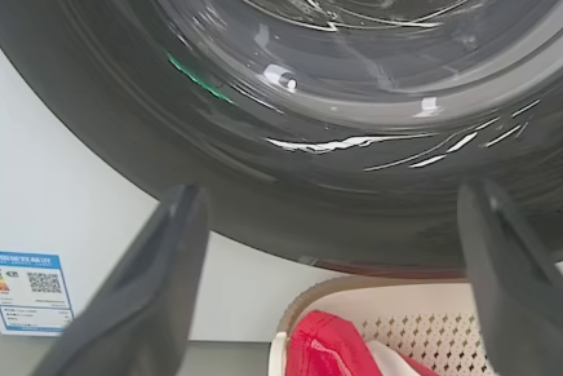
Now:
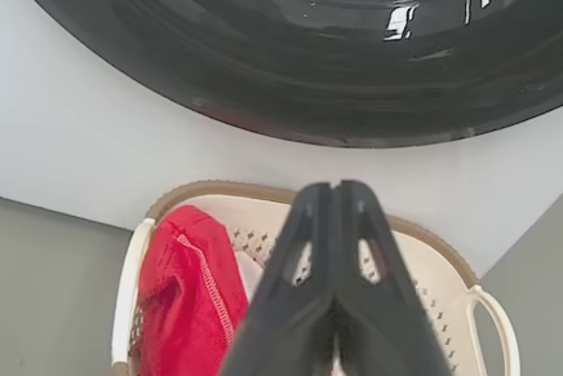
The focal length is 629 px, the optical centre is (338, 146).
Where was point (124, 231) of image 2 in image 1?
[261, 345]
